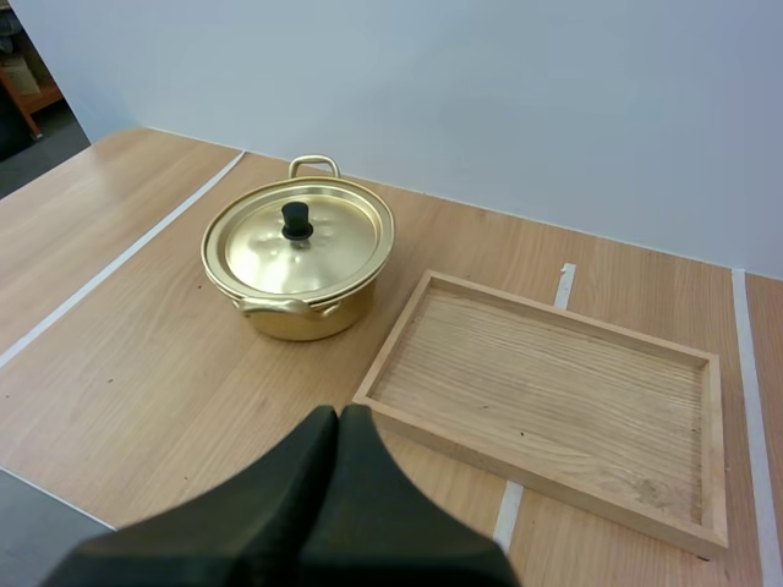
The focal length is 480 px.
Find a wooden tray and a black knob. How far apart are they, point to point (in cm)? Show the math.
Wooden tray: at (593, 412), depth: about 37.2 cm
Black knob: at (297, 229), depth: about 40.6 cm
Gap in the image plane: about 28.3 cm
Depth gap = 40.6 - 37.2 = 3.4 cm
Total distance = sqrt(gap in the image plane^2 + depth gap^2) = sqrt(28.3^2 + 3.4^2) = 28.5 cm
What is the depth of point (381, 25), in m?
0.460
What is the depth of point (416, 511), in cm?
6.7
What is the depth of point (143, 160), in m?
0.641
